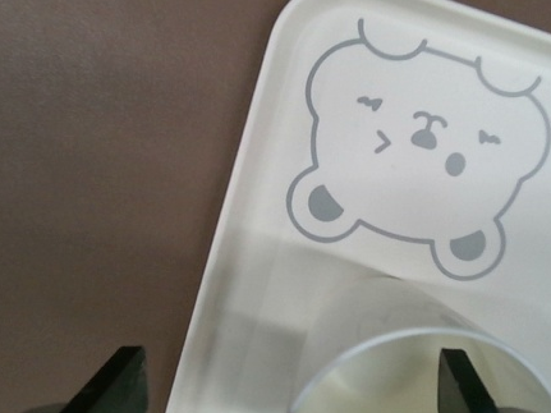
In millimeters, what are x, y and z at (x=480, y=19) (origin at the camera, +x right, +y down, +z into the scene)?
(81, -74, 187)

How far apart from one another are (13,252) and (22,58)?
0.078 meters

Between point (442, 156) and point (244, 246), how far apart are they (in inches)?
3.50

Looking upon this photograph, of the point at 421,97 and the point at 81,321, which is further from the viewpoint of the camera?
the point at 81,321

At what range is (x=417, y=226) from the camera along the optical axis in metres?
0.201

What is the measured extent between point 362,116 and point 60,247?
0.134 m

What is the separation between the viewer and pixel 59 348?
0.218 metres

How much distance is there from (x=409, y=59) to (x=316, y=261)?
0.296 feet

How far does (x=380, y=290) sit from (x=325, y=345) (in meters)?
0.041

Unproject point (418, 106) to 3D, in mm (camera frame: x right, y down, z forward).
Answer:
(58, -40, 195)

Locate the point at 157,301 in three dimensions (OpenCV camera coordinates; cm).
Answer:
(-4.9, 3.9, 21.4)

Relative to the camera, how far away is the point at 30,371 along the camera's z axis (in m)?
0.220

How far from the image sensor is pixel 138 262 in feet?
0.695

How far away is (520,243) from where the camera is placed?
7.91 inches

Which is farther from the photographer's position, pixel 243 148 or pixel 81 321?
pixel 81 321

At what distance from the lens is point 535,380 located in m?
0.162

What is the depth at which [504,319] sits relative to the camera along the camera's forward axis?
206mm

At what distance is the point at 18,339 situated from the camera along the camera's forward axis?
21.8 centimetres

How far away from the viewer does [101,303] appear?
21.5cm

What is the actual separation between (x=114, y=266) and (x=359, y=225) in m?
0.103

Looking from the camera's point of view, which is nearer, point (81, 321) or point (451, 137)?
point (451, 137)
